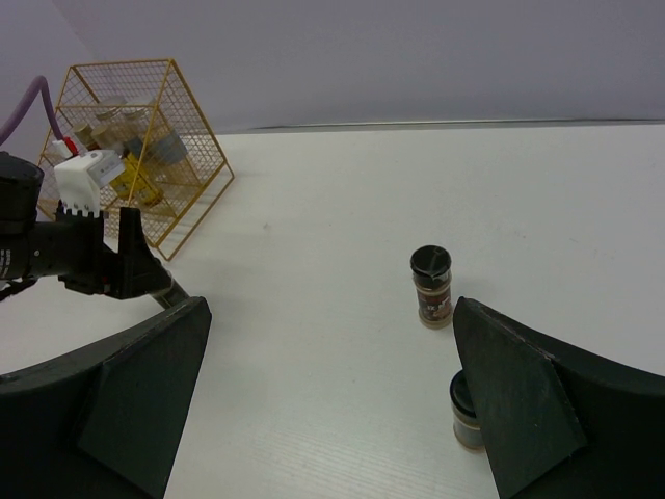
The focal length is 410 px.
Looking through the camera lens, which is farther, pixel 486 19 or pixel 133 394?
pixel 486 19

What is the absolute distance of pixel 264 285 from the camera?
583 millimetres

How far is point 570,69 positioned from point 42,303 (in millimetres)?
930

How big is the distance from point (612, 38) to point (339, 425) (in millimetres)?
633

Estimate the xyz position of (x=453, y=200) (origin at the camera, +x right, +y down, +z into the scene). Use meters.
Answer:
(0.182, -0.070, 0.598)

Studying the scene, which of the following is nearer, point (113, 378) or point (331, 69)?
point (113, 378)

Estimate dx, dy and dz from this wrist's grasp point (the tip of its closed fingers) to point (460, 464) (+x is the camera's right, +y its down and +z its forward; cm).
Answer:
(12.3, 18.0, 22.9)

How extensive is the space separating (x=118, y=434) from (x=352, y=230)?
53.2 cm

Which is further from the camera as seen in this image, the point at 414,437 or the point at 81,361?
the point at 414,437

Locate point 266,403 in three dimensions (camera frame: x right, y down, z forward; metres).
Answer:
(-0.071, 0.178, 0.465)

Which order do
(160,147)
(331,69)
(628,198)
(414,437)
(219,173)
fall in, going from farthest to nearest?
(219,173) > (331,69) > (160,147) > (628,198) > (414,437)

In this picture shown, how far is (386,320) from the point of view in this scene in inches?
19.55

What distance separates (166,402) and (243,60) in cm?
79.5

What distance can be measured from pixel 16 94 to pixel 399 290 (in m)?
0.803

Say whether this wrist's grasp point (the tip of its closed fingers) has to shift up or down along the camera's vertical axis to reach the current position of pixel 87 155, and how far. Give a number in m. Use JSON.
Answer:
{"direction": "up", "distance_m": 0.117}

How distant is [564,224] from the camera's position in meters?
0.520

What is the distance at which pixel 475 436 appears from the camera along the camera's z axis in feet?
1.136

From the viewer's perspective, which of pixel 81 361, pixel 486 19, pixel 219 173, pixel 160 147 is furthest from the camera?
pixel 219 173

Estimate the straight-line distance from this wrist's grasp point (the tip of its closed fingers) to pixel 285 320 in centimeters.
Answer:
39.6

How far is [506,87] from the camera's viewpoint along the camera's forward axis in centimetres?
66.9

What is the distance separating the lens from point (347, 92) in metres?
0.771

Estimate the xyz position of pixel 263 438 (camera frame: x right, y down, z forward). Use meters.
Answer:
(-0.071, 0.206, 0.440)

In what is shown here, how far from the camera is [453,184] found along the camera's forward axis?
2.030ft

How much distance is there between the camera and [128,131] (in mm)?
686

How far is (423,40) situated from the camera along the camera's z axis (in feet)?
2.136

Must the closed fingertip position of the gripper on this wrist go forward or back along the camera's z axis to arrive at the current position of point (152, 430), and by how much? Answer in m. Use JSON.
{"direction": "back", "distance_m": 0.045}

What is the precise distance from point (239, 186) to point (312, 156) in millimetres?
146
